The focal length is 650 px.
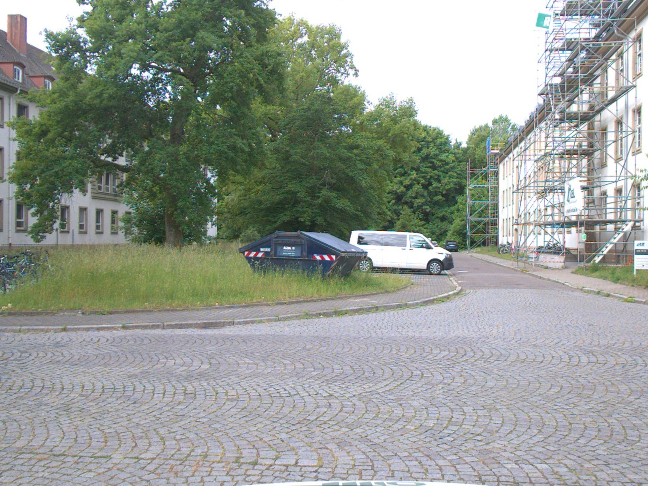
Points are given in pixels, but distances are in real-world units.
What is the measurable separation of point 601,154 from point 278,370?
1392 inches

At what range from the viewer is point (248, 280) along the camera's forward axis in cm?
1704

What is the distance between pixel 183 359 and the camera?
27.1 feet

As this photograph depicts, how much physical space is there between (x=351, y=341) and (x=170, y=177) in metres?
25.4

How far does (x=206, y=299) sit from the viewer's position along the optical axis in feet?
50.5

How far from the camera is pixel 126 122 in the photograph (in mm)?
37420

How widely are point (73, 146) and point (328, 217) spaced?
20644 mm

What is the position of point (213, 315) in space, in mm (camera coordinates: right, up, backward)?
(-2370, -1482, -14125)

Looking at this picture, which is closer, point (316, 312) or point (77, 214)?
point (316, 312)

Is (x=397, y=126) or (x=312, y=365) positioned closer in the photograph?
(x=312, y=365)

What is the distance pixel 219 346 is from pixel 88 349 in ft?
5.84

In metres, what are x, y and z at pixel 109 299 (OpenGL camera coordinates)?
(-4.82, -1.22, -14.81)

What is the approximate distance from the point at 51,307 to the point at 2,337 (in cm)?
306

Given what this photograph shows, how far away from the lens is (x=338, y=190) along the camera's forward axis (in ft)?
171

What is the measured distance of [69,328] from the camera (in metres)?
12.2

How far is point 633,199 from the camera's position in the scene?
106 ft

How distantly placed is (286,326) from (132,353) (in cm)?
401

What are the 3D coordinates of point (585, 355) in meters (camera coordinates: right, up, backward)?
(3.42, -1.41, -8.51)

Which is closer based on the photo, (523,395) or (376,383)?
(523,395)

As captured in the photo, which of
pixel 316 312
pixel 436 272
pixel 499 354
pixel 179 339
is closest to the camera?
pixel 499 354

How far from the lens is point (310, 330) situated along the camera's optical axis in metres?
11.5

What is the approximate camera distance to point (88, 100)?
105ft

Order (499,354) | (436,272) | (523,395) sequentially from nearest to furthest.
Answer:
(523,395), (499,354), (436,272)
